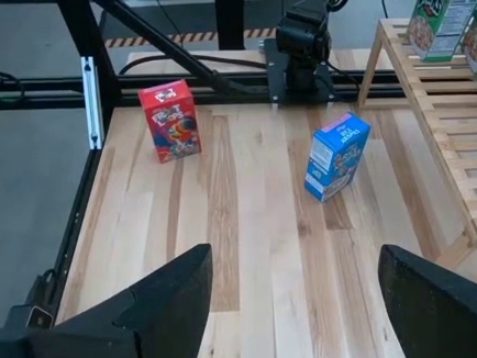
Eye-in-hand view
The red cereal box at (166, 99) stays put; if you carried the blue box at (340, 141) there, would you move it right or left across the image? left
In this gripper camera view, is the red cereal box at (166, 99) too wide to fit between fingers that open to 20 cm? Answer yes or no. No.
